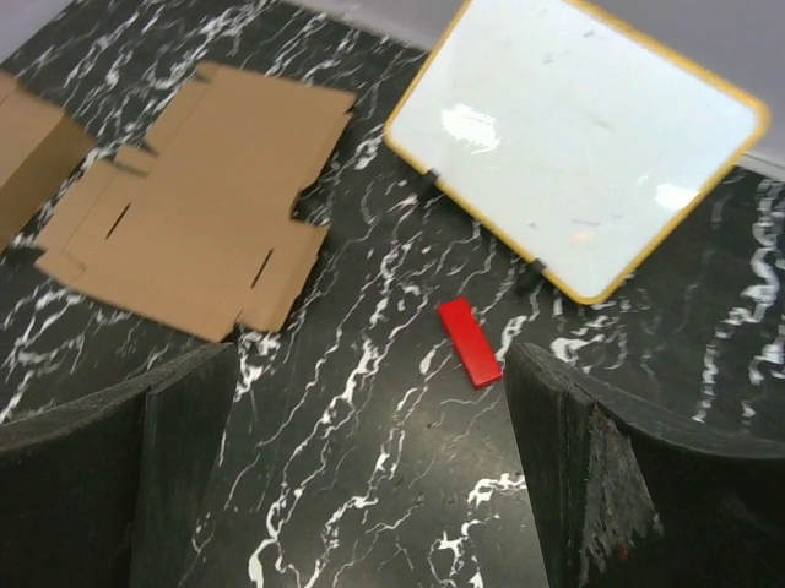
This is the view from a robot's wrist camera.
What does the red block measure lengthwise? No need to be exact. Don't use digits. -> Nine centimetres.
